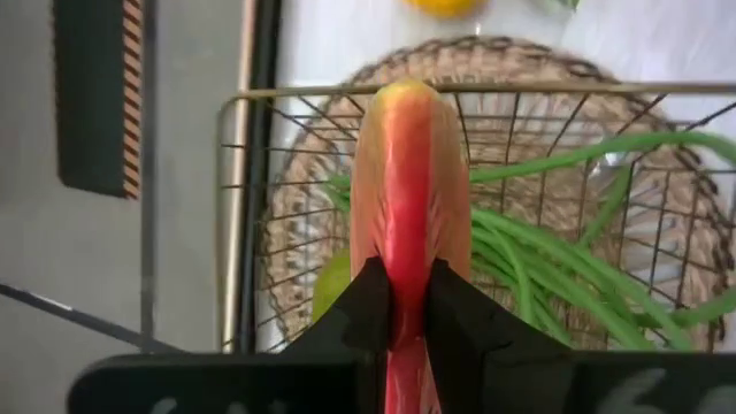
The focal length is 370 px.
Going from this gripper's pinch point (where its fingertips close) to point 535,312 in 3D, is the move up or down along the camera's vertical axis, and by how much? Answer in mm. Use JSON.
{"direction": "down", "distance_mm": 60}

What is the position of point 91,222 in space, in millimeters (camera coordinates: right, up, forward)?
(-1226, -53, 1613)

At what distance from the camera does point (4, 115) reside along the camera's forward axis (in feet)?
5.58

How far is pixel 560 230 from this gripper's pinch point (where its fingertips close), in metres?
0.22

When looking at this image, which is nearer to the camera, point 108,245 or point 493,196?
point 493,196

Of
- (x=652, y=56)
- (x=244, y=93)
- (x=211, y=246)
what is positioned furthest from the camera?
(x=211, y=246)

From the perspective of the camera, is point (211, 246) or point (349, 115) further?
point (211, 246)

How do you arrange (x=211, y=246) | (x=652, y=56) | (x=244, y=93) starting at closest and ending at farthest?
(x=652, y=56) < (x=244, y=93) < (x=211, y=246)

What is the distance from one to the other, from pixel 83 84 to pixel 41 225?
72.8 cm

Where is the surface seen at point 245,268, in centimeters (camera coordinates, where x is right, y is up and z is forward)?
(-12.7, -5.9, 37.6)

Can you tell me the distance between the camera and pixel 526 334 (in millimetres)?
64

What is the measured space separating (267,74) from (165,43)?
129.4 cm

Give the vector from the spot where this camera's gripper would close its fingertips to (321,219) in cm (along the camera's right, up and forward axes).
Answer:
(-5.7, 1.1, 24.0)

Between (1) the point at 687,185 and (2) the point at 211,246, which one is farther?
(2) the point at 211,246

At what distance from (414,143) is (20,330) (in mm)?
2653

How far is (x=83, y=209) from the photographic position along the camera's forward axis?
5.304 ft

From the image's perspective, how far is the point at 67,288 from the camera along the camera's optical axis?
1.73 metres

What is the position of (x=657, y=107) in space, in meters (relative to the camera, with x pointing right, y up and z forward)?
(0.201, 0.072, 0.259)

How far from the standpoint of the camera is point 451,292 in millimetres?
82

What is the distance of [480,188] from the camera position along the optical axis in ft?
0.98

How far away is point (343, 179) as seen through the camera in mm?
335

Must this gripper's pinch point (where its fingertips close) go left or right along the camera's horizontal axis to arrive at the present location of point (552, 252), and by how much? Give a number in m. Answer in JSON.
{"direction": "right", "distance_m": 0.116}

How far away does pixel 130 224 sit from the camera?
1.54 metres

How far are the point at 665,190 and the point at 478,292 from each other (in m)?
0.26

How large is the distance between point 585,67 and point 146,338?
6.157 feet

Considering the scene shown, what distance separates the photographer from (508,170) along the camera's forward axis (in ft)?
0.95

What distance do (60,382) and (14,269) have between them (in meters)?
0.61
